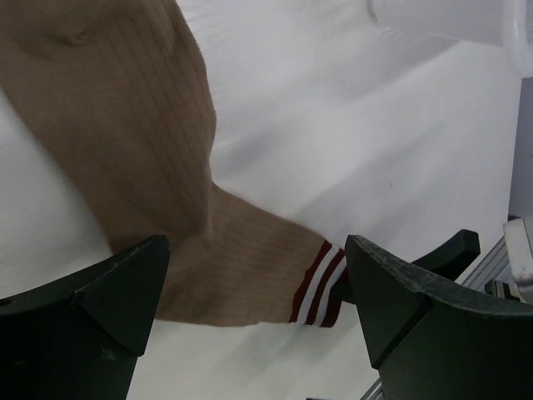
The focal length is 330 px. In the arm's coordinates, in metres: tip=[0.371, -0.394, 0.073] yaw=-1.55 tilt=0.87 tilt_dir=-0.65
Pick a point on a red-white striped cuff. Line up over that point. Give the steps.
Red-white striped cuff: at (315, 307)
Where the gripper would land: (213, 218)
Gap right in the image ≈ 0.097 m
Gap up in the image ≈ -0.100 m
Image right, in the arm's axes = (cos(yaw), sin(yaw)) = (cos(-1.55), sin(-1.55)) = (0.021, -1.000)
Image up, in the arm's axes = (-sin(yaw), cos(yaw)) = (1.000, 0.021)
Move = gap right · image right + gap up · image up = 0.097 · (0.021, -1.000) + (-0.100) · (1.000, 0.021) = (-0.098, -0.099) m
Goal = tip + move = (0.371, -0.394) + (-0.098, -0.099) = (0.273, -0.493) m
Distance to move = √((-0.098)² + (-0.099)²) = 0.139 m
Already lined up (within 0.02 m)? 0.139 ≥ 0.02, so no
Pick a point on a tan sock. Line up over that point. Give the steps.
Tan sock: at (102, 77)
Where the gripper would land: (213, 218)
Gap right in the image ≈ -0.049 m
Gap up in the image ≈ 0.072 m
Image right, in the arm's axes = (cos(yaw), sin(yaw)) = (cos(-1.55), sin(-1.55)) = (0.021, -1.000)
Image up, in the arm's axes = (-sin(yaw), cos(yaw)) = (1.000, 0.021)
Move = gap right · image right + gap up · image up = -0.049 · (0.021, -1.000) + 0.072 · (1.000, 0.021) = (0.071, 0.051) m
Goal = tip + move = (0.371, -0.394) + (0.071, 0.051) = (0.442, -0.343) m
Distance to move = √(0.071² + 0.051²) = 0.087 m
Already lined up (within 0.02 m)? 0.087 ≥ 0.02, so no
